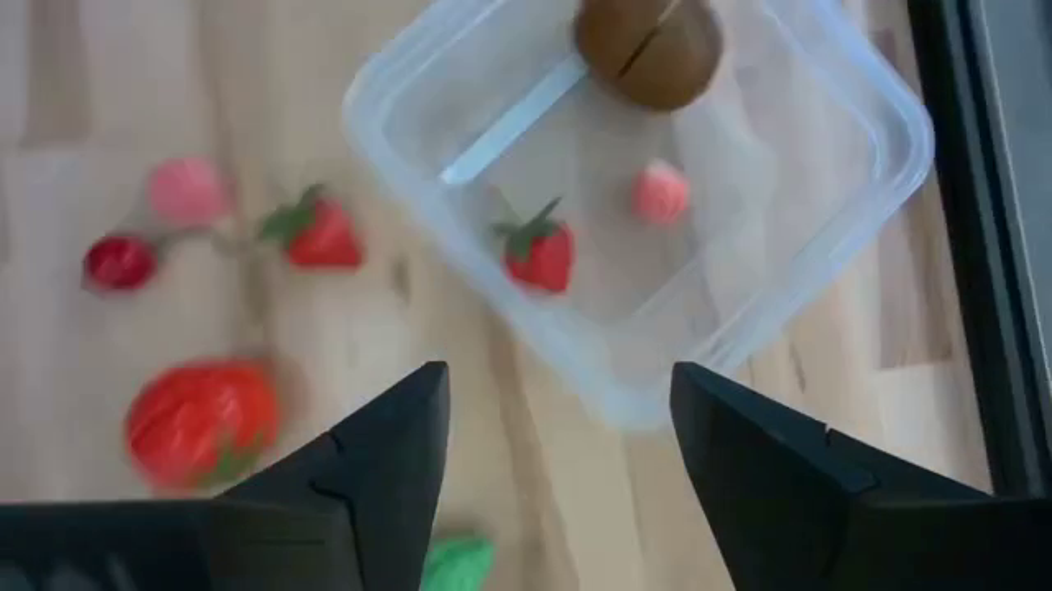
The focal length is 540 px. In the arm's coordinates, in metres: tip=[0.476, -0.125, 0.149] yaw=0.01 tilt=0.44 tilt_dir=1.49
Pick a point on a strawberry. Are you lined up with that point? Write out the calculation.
Strawberry: pixel (543, 248)
Going straight down, the gripper lands at: (535, 358)
Gap right in the picture ~ 0.004 m
Gap up in the picture ~ 0.052 m
Picture right, in the arm's axes = (cos(yaw), sin(yaw)) = (cos(0.01), sin(0.01)) = (1.000, 0.010)
Picture up, in the arm's axes = (-sin(yaw), cos(yaw)) = (-0.010, 1.000)
Move = gap right * picture right + gap up * picture up = 0.004 * (1.000, 0.010) + 0.052 * (-0.010, 1.000) = (0.003, 0.052) m
New position = tip + move = (0.476, -0.125) + (0.003, 0.052) = (0.479, -0.073) m
Length of the move = sqrt(0.003**2 + 0.052**2) = 0.052 m
Lined up (within 0.02 m)? 0.052 >= 0.02, so no
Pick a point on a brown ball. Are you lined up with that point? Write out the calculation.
Brown ball: pixel (645, 40)
Going straight down, the gripper lands at: (535, 358)
Gap right in the picture ~ 0.046 m
Gap up in the picture ~ 0.141 m
Picture right, in the arm's axes = (cos(yaw), sin(yaw)) = (cos(0.01), sin(0.01)) = (1.000, 0.010)
Picture up, in the arm's axes = (-sin(yaw), cos(yaw)) = (-0.010, 1.000)
Move = gap right * picture right + gap up * picture up = 0.046 * (1.000, 0.010) + 0.141 * (-0.010, 1.000) = (0.045, 0.141) m
New position = tip + move = (0.476, -0.125) + (0.045, 0.141) = (0.521, 0.016) m
Length of the move = sqrt(0.045**2 + 0.141**2) = 0.148 m
Lined up (within 0.02 m)? 0.148 >= 0.02, so no
